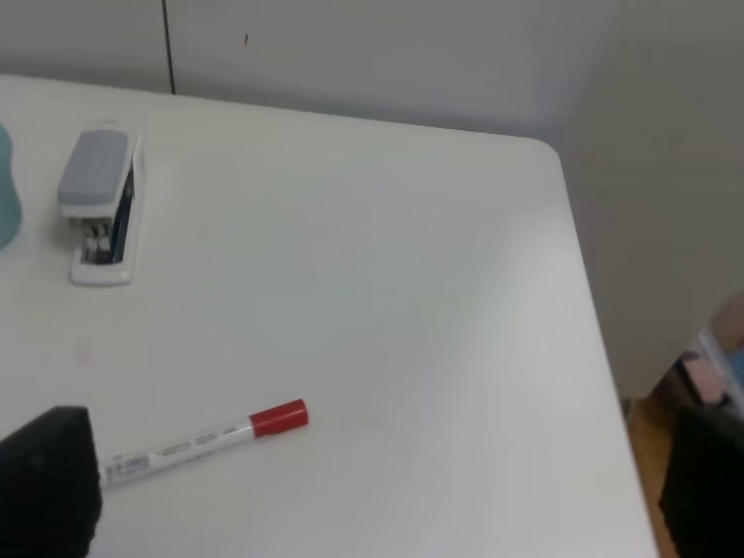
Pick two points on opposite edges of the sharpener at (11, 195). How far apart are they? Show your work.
True span ≈ 7.7 cm
Opposite edges: (11, 140), (11, 241)
Span in pixels = 241 − 140 = 101 px
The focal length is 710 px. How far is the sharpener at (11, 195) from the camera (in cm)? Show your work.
Depth = focal length × true span / span in pixels = 710 × 7.7 / 101 = 54.1 cm
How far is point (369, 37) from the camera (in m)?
0.67
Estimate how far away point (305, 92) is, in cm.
72.3
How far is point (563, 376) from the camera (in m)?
0.53
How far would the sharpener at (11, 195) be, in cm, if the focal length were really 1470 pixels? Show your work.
Depth = focal length × true span / span in pixels = 1470 × 7.7 / 101 = 112.1 cm
